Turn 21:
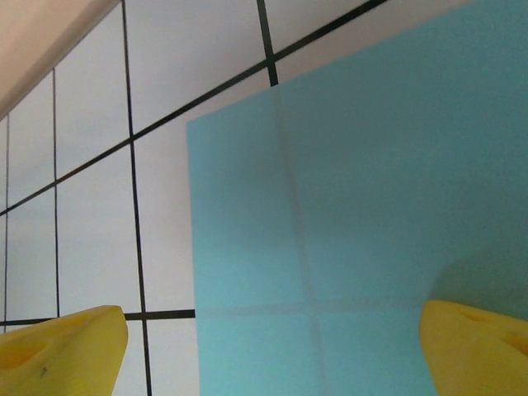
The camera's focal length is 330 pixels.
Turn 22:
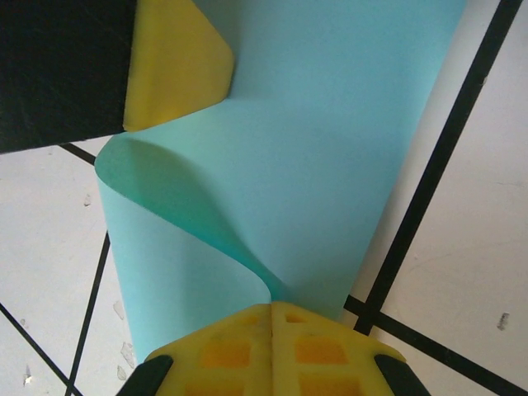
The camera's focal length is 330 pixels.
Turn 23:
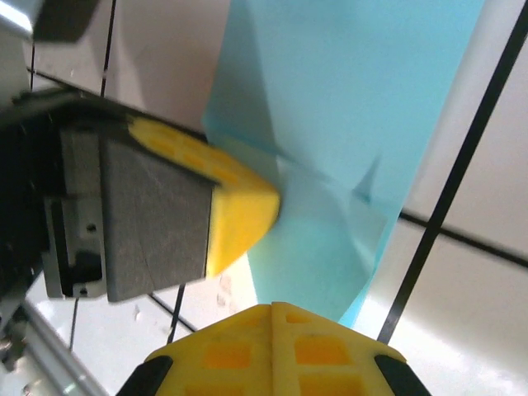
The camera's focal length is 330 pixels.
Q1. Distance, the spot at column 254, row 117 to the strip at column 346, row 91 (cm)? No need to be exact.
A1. ~4 centimeters

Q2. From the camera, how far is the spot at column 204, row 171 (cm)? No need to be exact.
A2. ~11 centimeters

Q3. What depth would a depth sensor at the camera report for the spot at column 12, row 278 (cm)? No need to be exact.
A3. ~9 centimeters

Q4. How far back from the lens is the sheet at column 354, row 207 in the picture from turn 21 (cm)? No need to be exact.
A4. ~11 centimeters

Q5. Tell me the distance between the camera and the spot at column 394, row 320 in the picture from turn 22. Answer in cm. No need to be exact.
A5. ~8 centimeters

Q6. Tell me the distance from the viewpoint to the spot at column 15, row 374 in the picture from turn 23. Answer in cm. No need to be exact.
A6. ~31 centimeters

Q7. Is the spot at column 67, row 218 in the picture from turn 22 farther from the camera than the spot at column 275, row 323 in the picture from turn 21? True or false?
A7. true

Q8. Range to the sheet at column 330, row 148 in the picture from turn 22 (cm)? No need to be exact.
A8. ~8 centimeters

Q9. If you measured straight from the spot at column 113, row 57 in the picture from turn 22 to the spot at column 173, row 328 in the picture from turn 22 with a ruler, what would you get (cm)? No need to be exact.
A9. ~9 centimeters

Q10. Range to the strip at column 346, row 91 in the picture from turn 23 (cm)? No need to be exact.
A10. ~12 centimeters

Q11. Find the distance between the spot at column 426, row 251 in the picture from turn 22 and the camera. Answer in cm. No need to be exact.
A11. ~8 centimeters

